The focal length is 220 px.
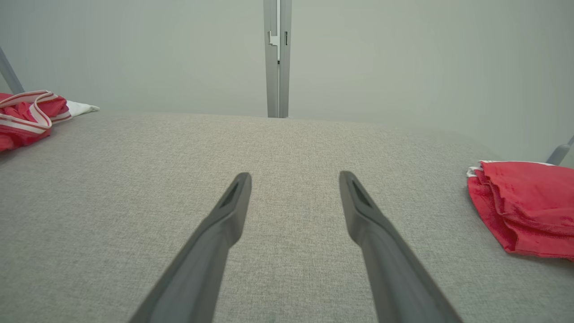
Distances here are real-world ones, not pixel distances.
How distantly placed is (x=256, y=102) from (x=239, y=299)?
63.0 centimetres

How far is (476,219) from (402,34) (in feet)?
1.766

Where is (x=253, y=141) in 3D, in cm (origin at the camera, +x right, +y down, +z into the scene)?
(-5.2, -2.9, 35.1)

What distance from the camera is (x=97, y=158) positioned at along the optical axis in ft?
0.986

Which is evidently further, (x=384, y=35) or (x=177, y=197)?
(x=384, y=35)

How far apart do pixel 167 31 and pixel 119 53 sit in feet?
0.586

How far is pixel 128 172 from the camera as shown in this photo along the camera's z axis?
0.277 metres

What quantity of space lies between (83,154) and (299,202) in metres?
0.317

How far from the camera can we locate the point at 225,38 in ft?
2.052

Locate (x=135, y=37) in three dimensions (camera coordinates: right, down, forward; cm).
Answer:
(-44.4, -36.2, 63.7)

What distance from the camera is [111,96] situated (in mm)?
737

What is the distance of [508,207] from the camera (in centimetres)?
21.0

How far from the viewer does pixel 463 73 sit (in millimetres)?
617

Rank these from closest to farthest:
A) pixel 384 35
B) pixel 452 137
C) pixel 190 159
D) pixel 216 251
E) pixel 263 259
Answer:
pixel 216 251, pixel 263 259, pixel 190 159, pixel 452 137, pixel 384 35

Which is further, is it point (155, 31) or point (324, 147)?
point (155, 31)

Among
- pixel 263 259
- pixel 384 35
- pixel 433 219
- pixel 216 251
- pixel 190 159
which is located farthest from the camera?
pixel 384 35

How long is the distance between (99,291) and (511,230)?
0.378 meters

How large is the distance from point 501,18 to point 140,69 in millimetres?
1028

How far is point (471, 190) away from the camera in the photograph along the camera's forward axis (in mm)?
263

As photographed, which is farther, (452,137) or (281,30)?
(281,30)

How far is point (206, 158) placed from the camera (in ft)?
1.010

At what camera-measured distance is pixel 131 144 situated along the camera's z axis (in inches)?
13.17

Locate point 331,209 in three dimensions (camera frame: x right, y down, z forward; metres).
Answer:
(0.050, 0.054, 0.241)
